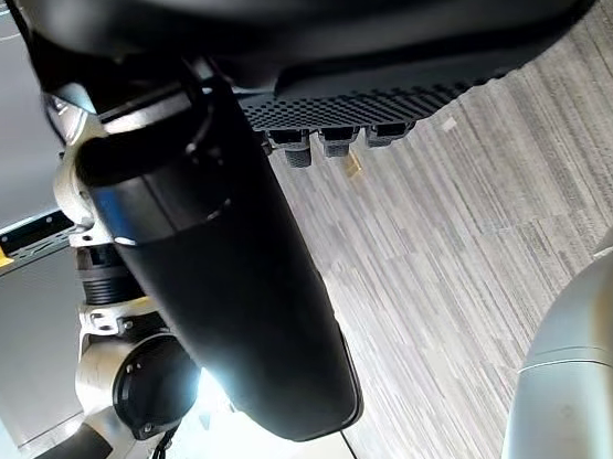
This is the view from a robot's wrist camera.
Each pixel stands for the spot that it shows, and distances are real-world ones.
Can you estimate how far the point at 437,238 is from the point at 404,199? 0.174 meters
Let me know the depth of the point at 612,18. 0.498 meters
From the camera, how far is the point at 387,263? 1.446 meters
The point at 102,32 closer than 0.03 meters to the lens? Yes or no? No
If I'm looking through this camera, how far away is the point at 437,238? 1.081 meters
In this image, is the point at 404,199 over 0.5 meters away from the camera? Yes or no? Yes
